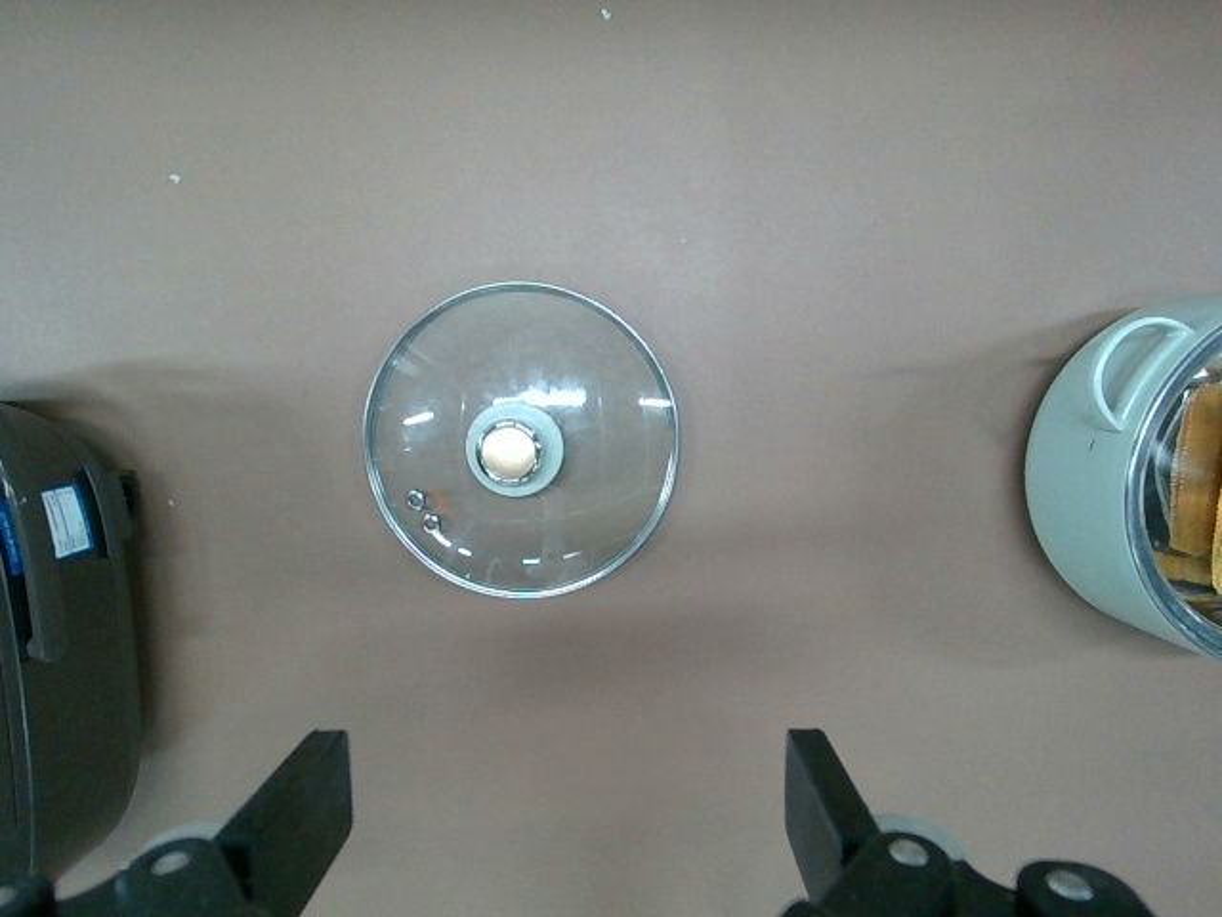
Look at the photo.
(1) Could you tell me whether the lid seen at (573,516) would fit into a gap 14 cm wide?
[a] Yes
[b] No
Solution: b
